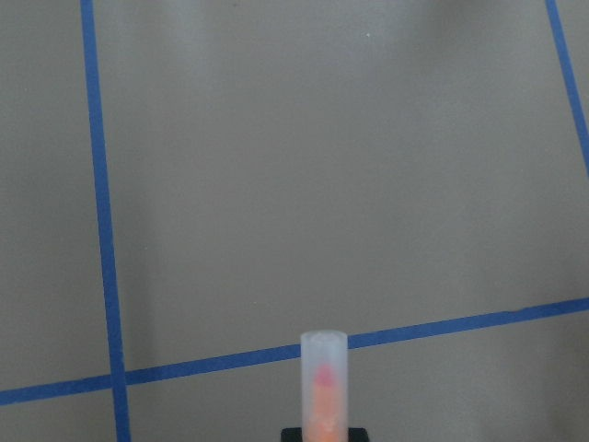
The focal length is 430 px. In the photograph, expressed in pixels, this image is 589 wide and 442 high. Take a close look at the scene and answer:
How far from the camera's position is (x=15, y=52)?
33.8cm

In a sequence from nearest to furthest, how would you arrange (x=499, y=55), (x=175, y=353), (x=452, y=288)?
(x=175, y=353)
(x=452, y=288)
(x=499, y=55)

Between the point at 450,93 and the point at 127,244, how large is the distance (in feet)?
0.95

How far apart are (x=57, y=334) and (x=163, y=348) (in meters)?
0.08

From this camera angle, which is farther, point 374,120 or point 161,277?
point 374,120

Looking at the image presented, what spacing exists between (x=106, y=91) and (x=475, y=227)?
1.036ft

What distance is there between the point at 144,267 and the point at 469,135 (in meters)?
0.28

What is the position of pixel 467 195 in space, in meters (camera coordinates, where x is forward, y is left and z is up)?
(0.349, -0.141, 0.022)

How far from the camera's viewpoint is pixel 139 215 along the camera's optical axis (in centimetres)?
32.9

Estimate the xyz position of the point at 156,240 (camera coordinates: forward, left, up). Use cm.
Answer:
(32.7, 10.5, -1.4)

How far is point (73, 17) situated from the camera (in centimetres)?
34.6

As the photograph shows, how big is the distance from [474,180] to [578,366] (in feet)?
0.55

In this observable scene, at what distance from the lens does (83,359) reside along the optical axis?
0.31 meters

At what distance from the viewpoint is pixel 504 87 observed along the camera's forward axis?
1.194 ft

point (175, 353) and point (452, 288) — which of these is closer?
point (175, 353)

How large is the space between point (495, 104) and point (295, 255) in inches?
8.37

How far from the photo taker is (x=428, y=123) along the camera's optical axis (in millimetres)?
355

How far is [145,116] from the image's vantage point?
0.34 meters

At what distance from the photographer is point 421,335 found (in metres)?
0.33

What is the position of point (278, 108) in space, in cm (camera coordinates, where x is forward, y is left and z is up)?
(34.8, 1.3, 9.3)

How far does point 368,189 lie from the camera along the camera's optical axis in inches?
13.55

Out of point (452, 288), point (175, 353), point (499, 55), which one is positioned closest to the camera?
point (175, 353)

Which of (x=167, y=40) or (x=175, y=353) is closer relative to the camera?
(x=175, y=353)
